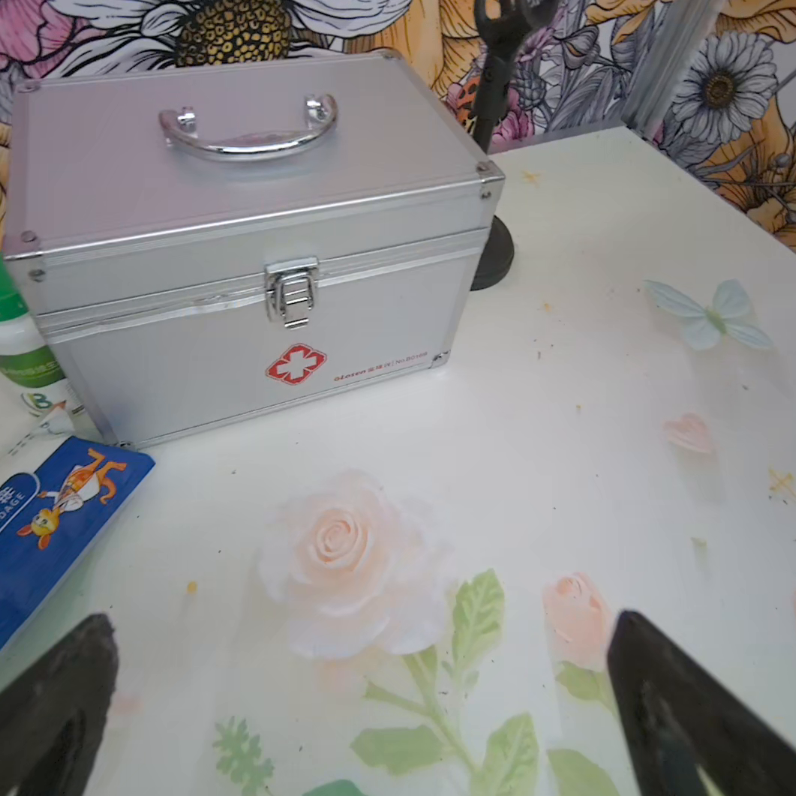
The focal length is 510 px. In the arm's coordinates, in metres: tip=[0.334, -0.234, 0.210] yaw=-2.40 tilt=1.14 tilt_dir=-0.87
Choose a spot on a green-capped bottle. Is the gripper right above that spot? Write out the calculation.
Green-capped bottle: at (0, 312)
Going straight down, the gripper lands at: (336, 734)
Gap right in the picture ≈ -0.194 m
Gap up in the picture ≈ 0.173 m
Picture right, in the arm's axes = (cos(yaw), sin(yaw)) = (cos(-2.40), sin(-2.40)) = (-0.737, -0.675)
Picture up, in the arm's axes = (-sin(yaw), cos(yaw)) = (0.675, -0.737)
Move = gap right × picture right + gap up × picture up = -0.194 × (-0.737, -0.675) + 0.173 × (0.675, -0.737) = (0.260, 0.003) m
Goal = tip + move = (0.334, -0.234) + (0.260, 0.003) = (0.594, -0.231) m
Distance to move = √(0.260² + 0.003²) = 0.260 m
Lined up (within 0.02 m)? 0.260 ≥ 0.02, so no
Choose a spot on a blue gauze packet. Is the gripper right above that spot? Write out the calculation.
Blue gauze packet: at (13, 569)
Going straight down, the gripper lands at: (336, 734)
Gap right in the picture ≈ -0.171 m
Gap up in the picture ≈ 0.063 m
Picture right, in the arm's axes = (cos(yaw), sin(yaw)) = (cos(-2.40), sin(-2.40)) = (-0.737, -0.675)
Picture up, in the arm's axes = (-sin(yaw), cos(yaw)) = (0.675, -0.737)
Move = gap right × picture right + gap up × picture up = -0.171 × (-0.737, -0.675) + 0.063 × (0.675, -0.737) = (0.169, 0.069) m
Goal = tip + move = (0.334, -0.234) + (0.169, 0.069) = (0.503, -0.165) m
Distance to move = √(0.169² + 0.069²) = 0.183 m
Lined up (within 0.02 m)? 0.183 ≥ 0.02, so no
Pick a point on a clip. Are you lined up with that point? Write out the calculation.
Clip: at (512, 29)
Going straight down, the gripper lands at: (336, 734)
Gap right in the picture ≈ 0.101 m
Gap up in the picture ≈ 0.359 m
Picture right, in the arm's axes = (cos(yaw), sin(yaw)) = (cos(-2.40), sin(-2.40)) = (-0.737, -0.675)
Picture up, in the arm's axes = (-sin(yaw), cos(yaw)) = (0.675, -0.737)
Move = gap right × picture right + gap up × picture up = 0.101 × (-0.737, -0.675) + 0.359 × (0.675, -0.737) = (0.168, -0.333) m
Goal = tip + move = (0.334, -0.234) + (0.168, -0.333) = (0.502, -0.567) m
Distance to move = √(0.168² + (-0.333)²) = 0.373 m
Lined up (within 0.02 m)? 0.373 ≥ 0.02, so no
